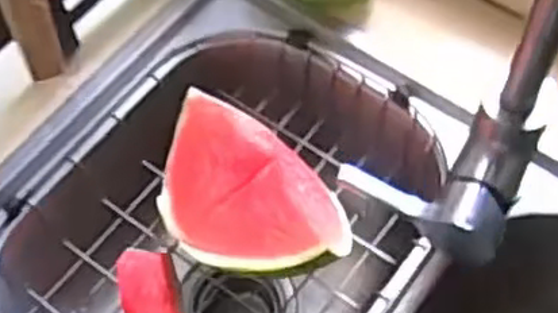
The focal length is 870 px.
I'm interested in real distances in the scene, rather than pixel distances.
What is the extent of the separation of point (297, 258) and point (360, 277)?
12.3 cm

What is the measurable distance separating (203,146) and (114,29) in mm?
159

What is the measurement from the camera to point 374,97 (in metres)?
0.734

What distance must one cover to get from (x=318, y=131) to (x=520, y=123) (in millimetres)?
238

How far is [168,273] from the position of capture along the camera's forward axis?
68.8cm

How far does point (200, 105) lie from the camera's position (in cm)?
70.1

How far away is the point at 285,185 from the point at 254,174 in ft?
0.088

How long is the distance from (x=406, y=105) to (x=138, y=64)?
0.751 feet

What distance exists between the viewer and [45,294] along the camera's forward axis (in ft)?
2.317

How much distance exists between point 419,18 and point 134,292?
1.110ft

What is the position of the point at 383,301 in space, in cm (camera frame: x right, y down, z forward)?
(7.4, 10.4, 63.1)

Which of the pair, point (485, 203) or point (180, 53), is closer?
point (485, 203)

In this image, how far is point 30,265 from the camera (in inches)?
27.94

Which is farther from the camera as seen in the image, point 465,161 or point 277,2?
point 277,2

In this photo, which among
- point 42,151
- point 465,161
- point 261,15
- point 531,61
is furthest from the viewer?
point 261,15

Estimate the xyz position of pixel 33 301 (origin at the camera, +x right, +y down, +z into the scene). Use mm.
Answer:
(-198, 117, 700)

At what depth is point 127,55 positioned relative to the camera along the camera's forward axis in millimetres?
748

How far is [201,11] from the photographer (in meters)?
0.770

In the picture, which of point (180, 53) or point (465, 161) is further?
point (180, 53)

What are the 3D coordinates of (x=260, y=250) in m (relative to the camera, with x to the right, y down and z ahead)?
(-0.014, 0.068, 0.637)

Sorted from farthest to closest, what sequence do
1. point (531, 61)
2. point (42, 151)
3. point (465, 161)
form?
1. point (42, 151)
2. point (465, 161)
3. point (531, 61)

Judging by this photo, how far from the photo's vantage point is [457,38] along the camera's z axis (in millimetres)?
752

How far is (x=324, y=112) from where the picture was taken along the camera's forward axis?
0.784m
